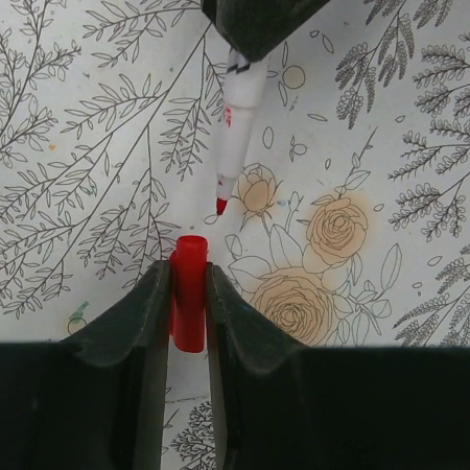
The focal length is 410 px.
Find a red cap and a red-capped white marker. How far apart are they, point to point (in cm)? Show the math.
Red cap: at (190, 256), depth ≈ 13.7 cm
Red-capped white marker: at (245, 77), depth ≈ 9.9 cm
Offset across the image ≈ 4.8 cm
Depth offset = 13.7 − 9.9 = 3.8 cm
Straight-line distance = √(offset across the image² + depth offset²) = √(4.8² + 3.8²) = 6.1 cm
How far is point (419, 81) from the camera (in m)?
0.168
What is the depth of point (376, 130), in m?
0.168
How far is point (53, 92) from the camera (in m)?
0.152
